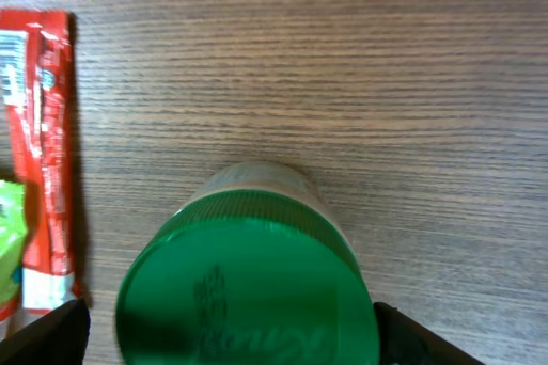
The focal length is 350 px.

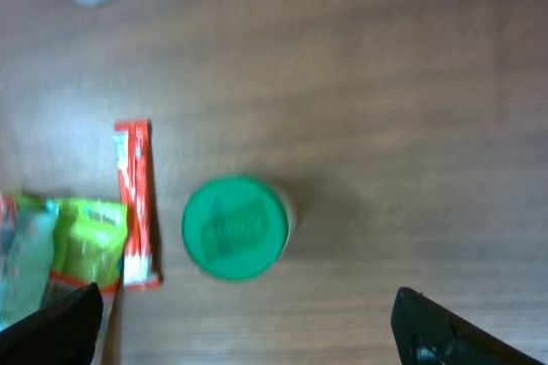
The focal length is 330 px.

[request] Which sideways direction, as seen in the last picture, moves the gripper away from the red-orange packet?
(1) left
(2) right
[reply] 2
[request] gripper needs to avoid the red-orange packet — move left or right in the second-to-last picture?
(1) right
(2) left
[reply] 1
